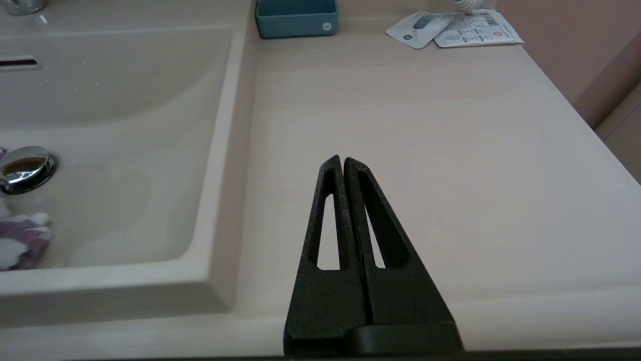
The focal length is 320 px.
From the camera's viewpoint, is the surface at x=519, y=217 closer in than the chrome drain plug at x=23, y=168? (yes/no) Yes
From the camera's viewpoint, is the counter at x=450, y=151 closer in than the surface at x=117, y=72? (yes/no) Yes
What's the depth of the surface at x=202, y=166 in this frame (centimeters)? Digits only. 32.4
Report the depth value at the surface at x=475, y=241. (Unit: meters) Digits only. 0.273
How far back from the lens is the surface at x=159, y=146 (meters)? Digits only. 0.408
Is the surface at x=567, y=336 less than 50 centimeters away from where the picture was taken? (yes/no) Yes
